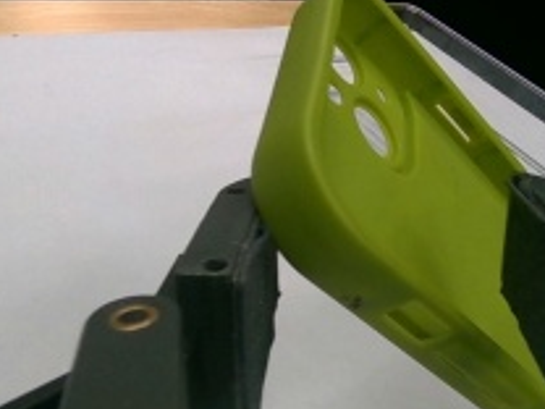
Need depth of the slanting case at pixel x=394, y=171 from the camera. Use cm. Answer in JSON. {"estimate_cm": 12.3}
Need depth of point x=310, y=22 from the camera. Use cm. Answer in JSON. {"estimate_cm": 10.4}
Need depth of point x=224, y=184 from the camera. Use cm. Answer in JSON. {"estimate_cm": 32.6}
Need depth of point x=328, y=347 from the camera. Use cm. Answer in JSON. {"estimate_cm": 25.5}
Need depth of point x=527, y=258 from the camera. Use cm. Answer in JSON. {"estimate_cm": 8.9}
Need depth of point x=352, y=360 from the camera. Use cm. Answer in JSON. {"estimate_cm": 25.3}
